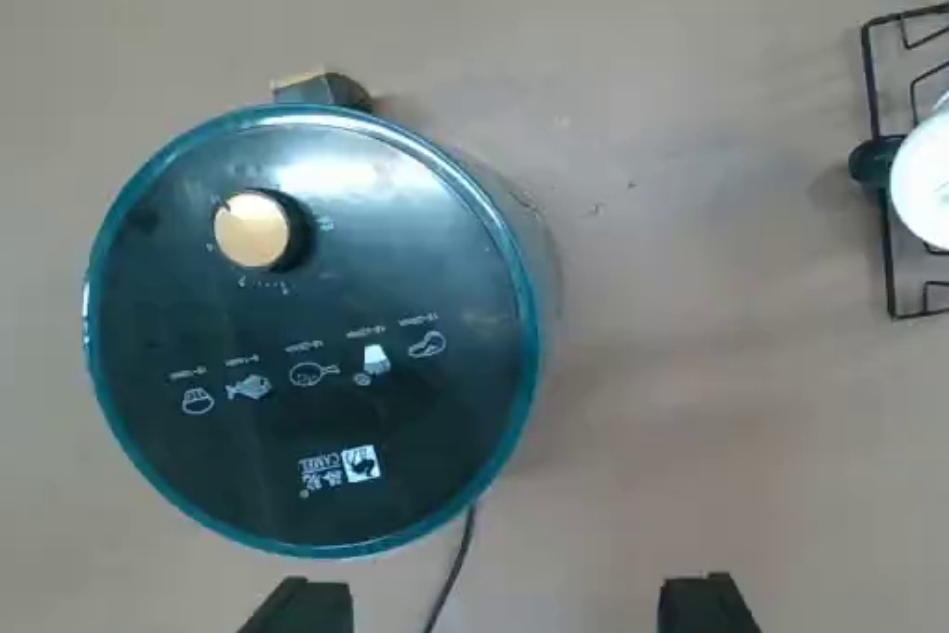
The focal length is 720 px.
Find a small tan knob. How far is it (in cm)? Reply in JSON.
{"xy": [255, 228], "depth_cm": 29.7}
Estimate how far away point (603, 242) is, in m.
0.571
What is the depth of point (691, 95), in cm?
54.9
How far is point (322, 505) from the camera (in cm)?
33.9
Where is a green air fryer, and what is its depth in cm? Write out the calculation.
Pixel: (326, 404)
Opposite edges: (117, 194), (509, 459)
Apparent size = √((509 - 117)² + (459 - 194)²) = 473 px
Actual size ≈ 21.1 cm
Distance = focal length · actual size / apparent size = 720 · 21.1 / 473 = 32.1 cm
